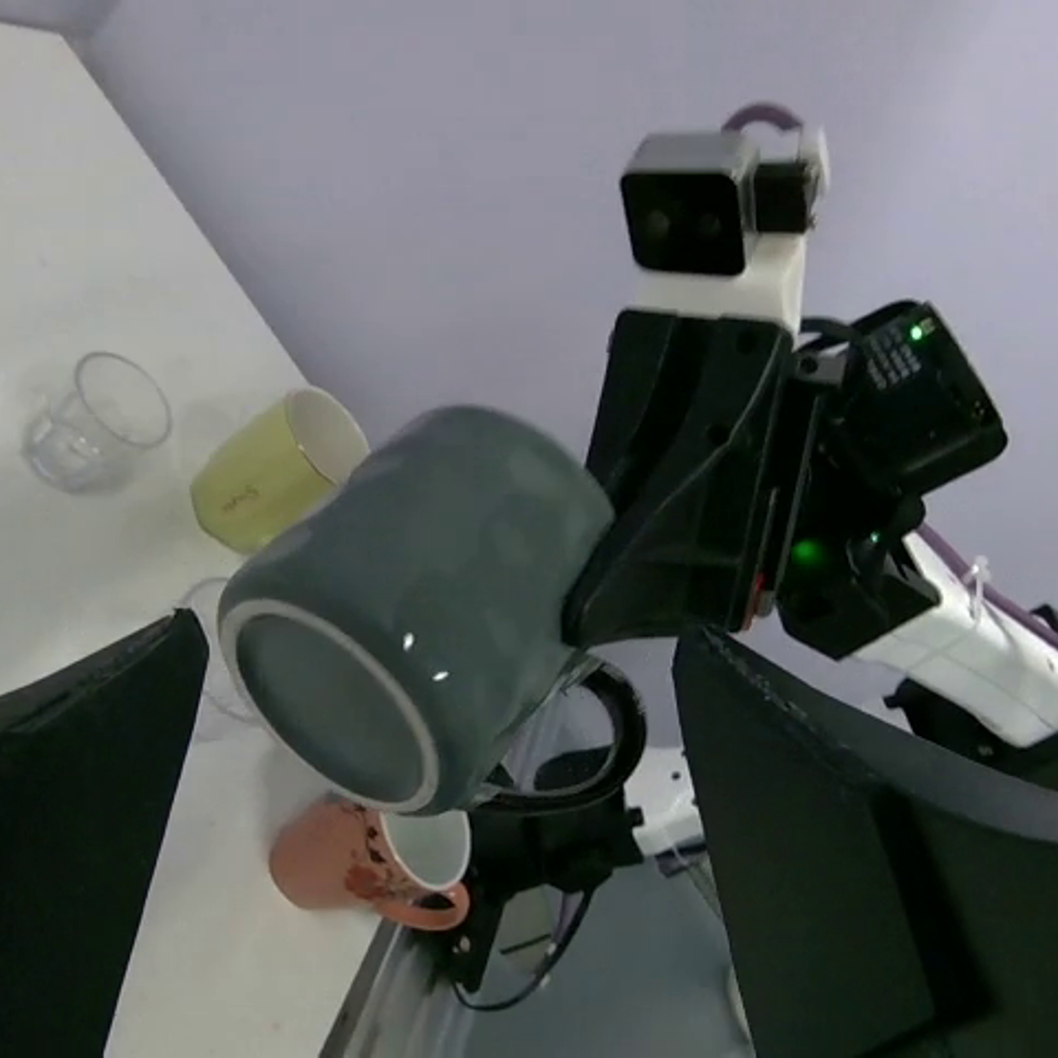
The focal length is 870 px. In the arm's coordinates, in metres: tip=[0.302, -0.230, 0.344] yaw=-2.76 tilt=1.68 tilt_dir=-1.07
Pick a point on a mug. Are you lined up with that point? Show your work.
Mug: pixel (344, 854)
Where the gripper would land if lowered vertically: left of the picture
Gap right in the picture ≈ 0.218 m
Gap up in the picture ≈ 0.144 m
Picture right, in the arm's axes = (cos(yaw), sin(yaw)) = (cos(-2.76), sin(-2.76)) = (-0.928, -0.372)
Picture up, in the arm's axes = (-sin(yaw), cos(yaw)) = (0.372, -0.928)
Move = gap right × picture right + gap up × picture up = 0.218 × (-0.928, -0.372) + 0.144 × (0.372, -0.928) = (-0.149, -0.215) m
Goal = tip + move = (0.302, -0.230) + (-0.149, -0.215) = (0.153, -0.445) m
Distance to move = √((-0.149)² + (-0.215)²) = 0.262 m
Lined up (within 0.02 m)? 0.262 ≥ 0.02, so no
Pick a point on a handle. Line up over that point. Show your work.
Handle: pixel (433, 920)
Where the gripper would land if lowered vertically: left of the picture
Gap right in the picture ≈ 0.313 m
Gap up in the picture ≈ 0.147 m
Picture right, in the arm's axes = (cos(yaw), sin(yaw)) = (cos(-2.76), sin(-2.76)) = (-0.928, -0.372)
Picture up, in the arm's axes = (-sin(yaw), cos(yaw)) = (0.372, -0.928)
Move = gap right × picture right + gap up × picture up = 0.313 × (-0.928, -0.372) + 0.147 × (0.372, -0.928) = (-0.236, -0.253) m
Goal = tip + move = (0.302, -0.230) + (-0.236, -0.253) = (0.066, -0.483) m
Distance to move = √((-0.236)² + (-0.253)²) = 0.346 m
Lined up already (within 0.02 m)? 0.346 ≥ 0.02, so no
